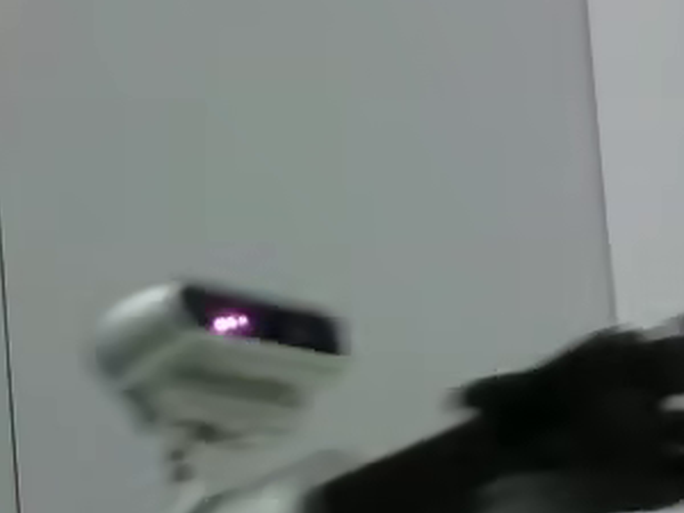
The estimated distance from the surface at (397, 190) to the surface at (174, 101) is 154 mm.
The direct distance between the surface at (96, 10) and the surface at (235, 46) works out to 89 mm.
A string stretched from the surface at (201, 213) to the surface at (363, 288) would measure 114 mm.
